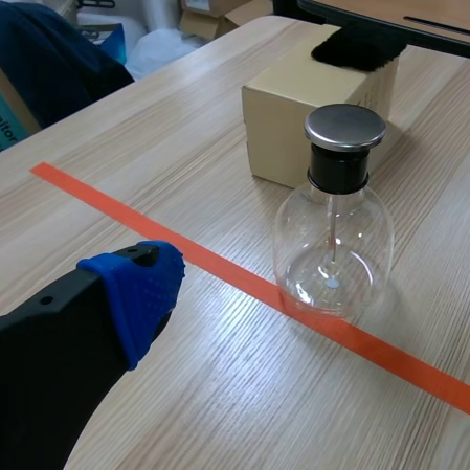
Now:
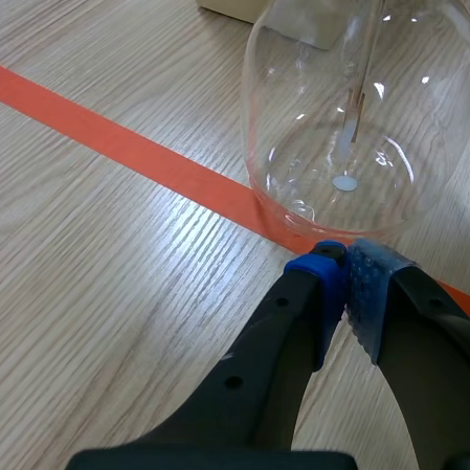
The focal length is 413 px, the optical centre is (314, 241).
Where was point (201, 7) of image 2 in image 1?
[253, 175]
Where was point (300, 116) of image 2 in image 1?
[306, 245]
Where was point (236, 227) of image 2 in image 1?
[267, 307]
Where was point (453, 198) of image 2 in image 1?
[397, 292]
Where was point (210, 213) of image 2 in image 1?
[254, 299]
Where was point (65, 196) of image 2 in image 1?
hidden
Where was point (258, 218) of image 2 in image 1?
[280, 303]
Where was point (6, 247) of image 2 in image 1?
hidden
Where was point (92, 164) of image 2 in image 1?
[189, 270]
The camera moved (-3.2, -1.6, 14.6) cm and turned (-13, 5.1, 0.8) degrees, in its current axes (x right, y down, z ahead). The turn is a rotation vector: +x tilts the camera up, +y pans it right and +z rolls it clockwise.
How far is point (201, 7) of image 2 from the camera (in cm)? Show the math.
In image 1: (253, 175)
Lens distortion: small
Corrected for the turn = (253, 175) rotated by (13, -5.1, -0.8) degrees = (208, 72)
Disparity in y = 72 − 7 = 65 px
Pixels from centre = 72 − 241 = -169 px
Depth = (focal length × move down − pixels from centre × move ahead) / disparity = (413 × (-1.6) − (-169) × 14.6) / 65 = (-660.8 − (-2467.4)) / 65 = 1806.6 / 65 = 27.8 cm
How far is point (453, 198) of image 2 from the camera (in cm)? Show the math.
In image 1: (397, 292)
Lens distortion: small
Corrected for the turn = (397, 292) rotated by (13, -5.1, -0.8) degrees = (359, 197)
Disparity in x = 359 − 453 = -94 px
Pixels from centre = 359 − 314 = 45 px
Depth = (focal length × move right − pixels from centre × move ahead) / disparity = (413 × (-3.2) − 45 × 14.6) / (-94) = (-1321.6 − 657) / (-94) = -1978.6 / (-94) = 21.0 cm
